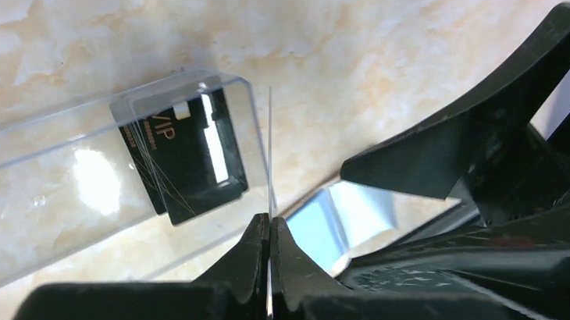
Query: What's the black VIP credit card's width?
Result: approximately 6.9 cm
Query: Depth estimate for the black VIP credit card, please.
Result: approximately 20.7 cm
